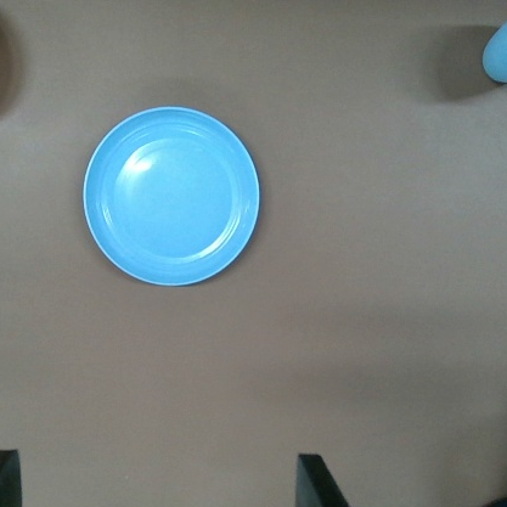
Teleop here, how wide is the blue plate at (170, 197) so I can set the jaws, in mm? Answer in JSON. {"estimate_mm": 201}
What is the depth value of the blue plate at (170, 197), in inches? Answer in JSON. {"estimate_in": 21.6}
